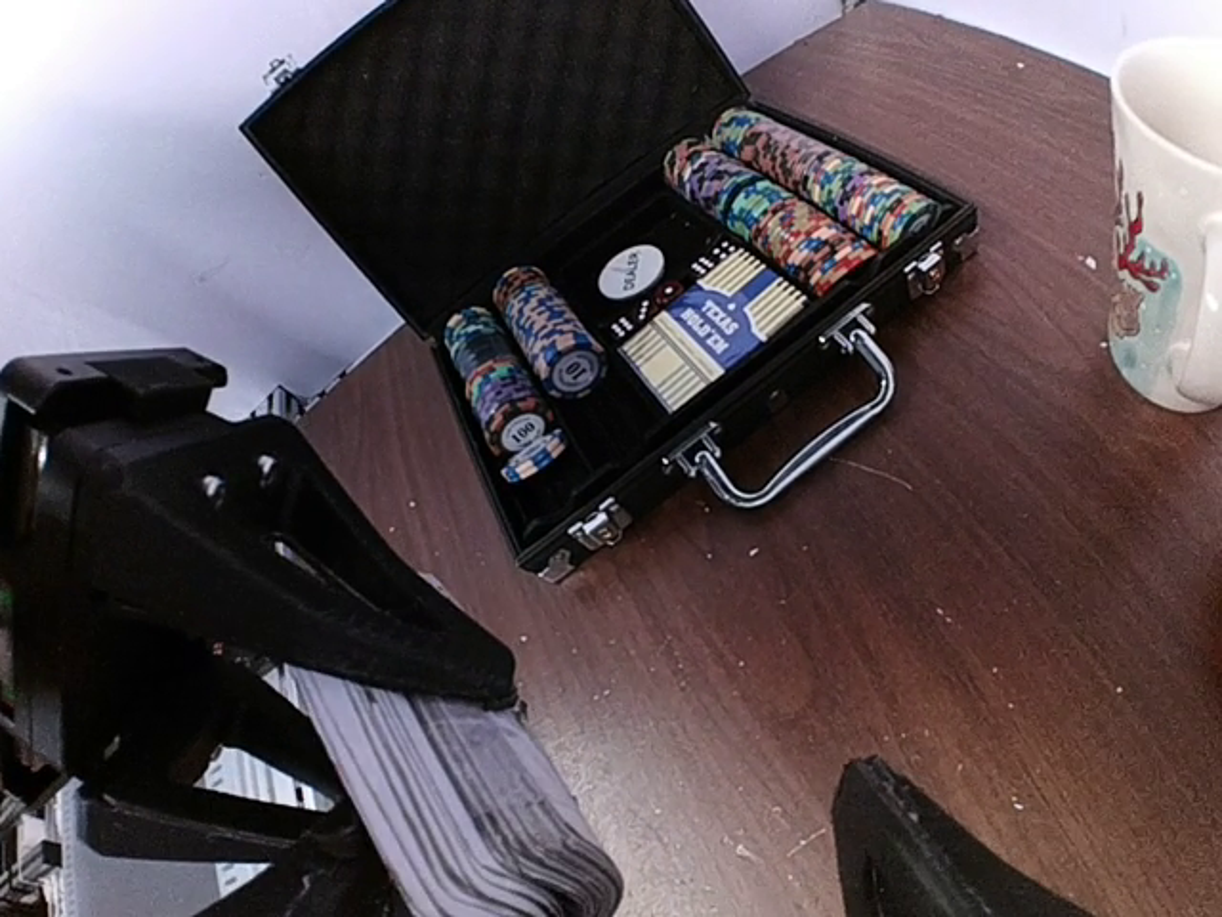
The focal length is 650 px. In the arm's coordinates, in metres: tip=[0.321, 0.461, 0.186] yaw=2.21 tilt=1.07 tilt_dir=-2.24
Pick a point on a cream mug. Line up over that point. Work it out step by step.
Cream mug: pixel (1165, 325)
Spot straight below the gripper: (820, 815)
Error right in the image: about 0.179 m
Error up in the image: about 0.135 m
Image right, in the arm's axes = (cos(yaw), sin(yaw)) = (cos(2.21), sin(2.21)) = (-0.597, 0.803)
Image up, in the arm's axes = (-sin(yaw), cos(yaw)) = (-0.803, -0.597)
Move = error right * image right + error up * image up = 0.179 * (-0.597, 0.803) + 0.135 * (-0.803, -0.597) = (-0.215, 0.063) m
Target = tip + move = (0.321, 0.461) + (-0.215, 0.063) = (0.106, 0.524) m
Distance to move = sqrt((-0.215)^2 + 0.063^2) = 0.224 m
Lined up already (within 0.02 m)? 0.224 >= 0.02, so no
